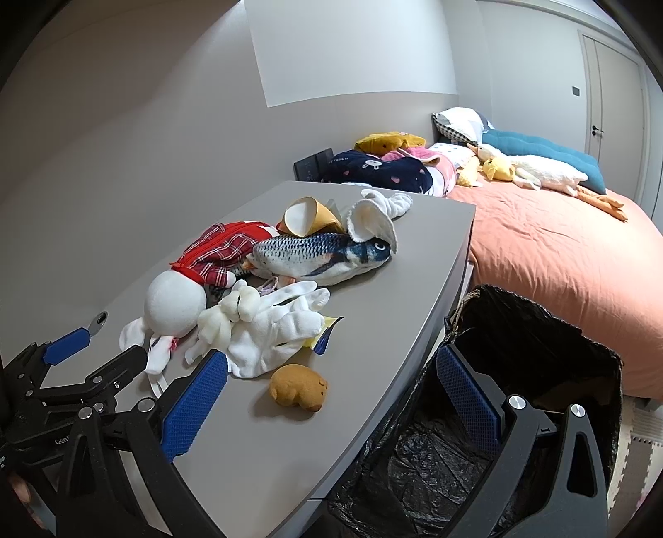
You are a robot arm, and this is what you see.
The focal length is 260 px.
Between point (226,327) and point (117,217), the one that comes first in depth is point (226,327).
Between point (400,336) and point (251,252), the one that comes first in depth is point (400,336).
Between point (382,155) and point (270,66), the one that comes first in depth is point (270,66).
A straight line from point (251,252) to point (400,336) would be 207mm long.
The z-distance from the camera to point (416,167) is 603mm.
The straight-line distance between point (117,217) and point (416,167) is 699mm.
